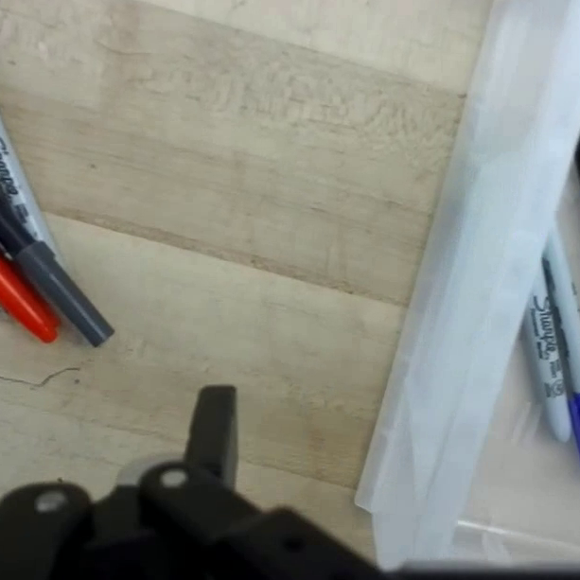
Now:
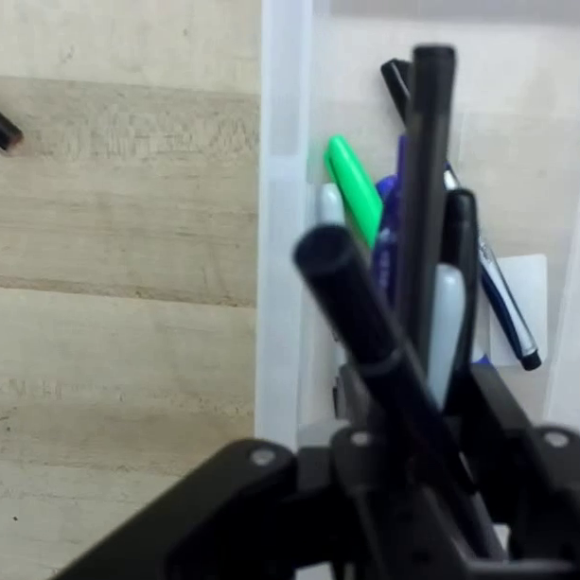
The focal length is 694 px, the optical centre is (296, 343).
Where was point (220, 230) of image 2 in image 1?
[354, 212]
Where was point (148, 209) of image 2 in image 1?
[284, 176]
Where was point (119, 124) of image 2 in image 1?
[277, 83]
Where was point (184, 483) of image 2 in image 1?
on the gripper
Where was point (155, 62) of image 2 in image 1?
[331, 27]
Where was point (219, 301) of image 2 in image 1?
[334, 285]
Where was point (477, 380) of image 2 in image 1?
moved
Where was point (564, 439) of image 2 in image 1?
on the gripper
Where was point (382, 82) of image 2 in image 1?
hidden
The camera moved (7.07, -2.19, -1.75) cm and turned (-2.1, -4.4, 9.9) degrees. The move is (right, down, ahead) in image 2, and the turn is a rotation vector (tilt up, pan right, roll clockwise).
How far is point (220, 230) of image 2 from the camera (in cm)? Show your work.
In image 1: (354, 212)
Lens distortion: small
Without the rotation = (354, 212) rotated by (2.1, 4.4, -9.9) degrees = (382, 172)
Disparity in x = 382 - 220 = 162 px
Pixels from centre = 382 - 296 = 86 px
Depth = (focal length * move right - pixels from centre * move ahead) / disparity = (694 * 7.07 - 86 * (-1.75)) / 162 = (4906.58 - (-150.5)) / 162 = 5057.08 / 162 = 31.2 cm
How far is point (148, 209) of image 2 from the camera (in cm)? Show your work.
In image 1: (284, 176)
Lens distortion: small
Without the rotation = (284, 176) rotated by (2.1, 4.4, -9.9) degrees = (306, 149)
Disparity in x = 306 - 148 = 158 px
Pixels from centre = 306 - 296 = 10 px
Depth = (focal length * move right - pixels from centre * move ahead) / disparity = (694 * 7.07 - 10 * (-1.75)) / 158 = (4906.58 - (-17.5)) / 158 = 4924.08 / 158 = 31.2 cm
